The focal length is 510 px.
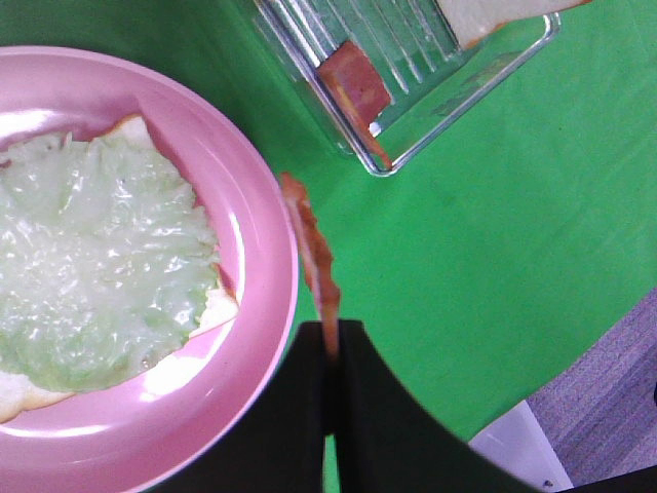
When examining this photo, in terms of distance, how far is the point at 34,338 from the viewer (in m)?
0.22

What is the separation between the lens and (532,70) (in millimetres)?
326

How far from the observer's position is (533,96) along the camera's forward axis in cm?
33.0

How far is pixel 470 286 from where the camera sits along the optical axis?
1.095 ft

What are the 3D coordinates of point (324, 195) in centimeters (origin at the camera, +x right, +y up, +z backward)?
(-0.1, 1.6, -28.9)

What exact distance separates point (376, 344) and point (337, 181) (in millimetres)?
105

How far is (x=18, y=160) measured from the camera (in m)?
0.21

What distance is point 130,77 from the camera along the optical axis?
22.2 centimetres

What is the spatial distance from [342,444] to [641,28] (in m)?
0.38

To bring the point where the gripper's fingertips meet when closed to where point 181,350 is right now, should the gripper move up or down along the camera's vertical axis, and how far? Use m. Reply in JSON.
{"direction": "down", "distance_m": 0.034}

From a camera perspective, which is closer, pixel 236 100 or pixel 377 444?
pixel 377 444

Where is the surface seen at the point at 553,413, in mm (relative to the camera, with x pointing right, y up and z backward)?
(646, -538, -1453)

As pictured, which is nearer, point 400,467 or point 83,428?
point 400,467

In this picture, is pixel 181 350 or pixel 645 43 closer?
pixel 181 350

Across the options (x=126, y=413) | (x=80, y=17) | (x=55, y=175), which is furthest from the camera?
(x=126, y=413)

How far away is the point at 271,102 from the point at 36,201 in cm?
12.2

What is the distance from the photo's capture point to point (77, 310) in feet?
0.75

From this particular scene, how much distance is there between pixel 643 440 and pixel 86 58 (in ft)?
6.21

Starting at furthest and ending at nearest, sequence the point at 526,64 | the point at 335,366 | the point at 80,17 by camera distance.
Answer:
1. the point at 526,64
2. the point at 80,17
3. the point at 335,366

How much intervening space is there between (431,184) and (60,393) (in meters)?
0.23

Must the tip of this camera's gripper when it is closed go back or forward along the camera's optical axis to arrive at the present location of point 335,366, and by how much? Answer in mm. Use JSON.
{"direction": "back", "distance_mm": 20}

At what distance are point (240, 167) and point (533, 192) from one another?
0.663 ft

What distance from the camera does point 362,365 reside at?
0.09 m

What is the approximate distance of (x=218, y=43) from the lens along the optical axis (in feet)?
0.85

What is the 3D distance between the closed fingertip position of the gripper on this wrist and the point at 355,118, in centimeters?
14.0

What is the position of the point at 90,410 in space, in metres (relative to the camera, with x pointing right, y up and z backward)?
(-0.118, -0.093, -0.256)

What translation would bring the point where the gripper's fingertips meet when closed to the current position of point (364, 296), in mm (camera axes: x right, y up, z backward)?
(23, -12, -186)
